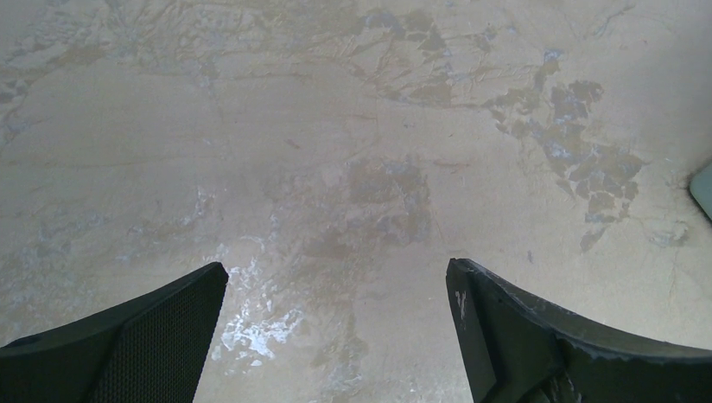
The distance from the camera to the spot at (212,105) is 331mm.
From the camera's viewpoint, the farther of the spot at (628,124) and the spot at (509,382) is the spot at (628,124).
The spot at (40,28) appears at a camera distance of 325mm.
Looking through the camera, the spot at (426,353) is about 319mm away.
Between the spot at (692,146) and the spot at (441,301), the greater distance from the camera belongs to the spot at (692,146).
The distance of the spot at (40,28) from the spot at (426,353) is about 438mm.
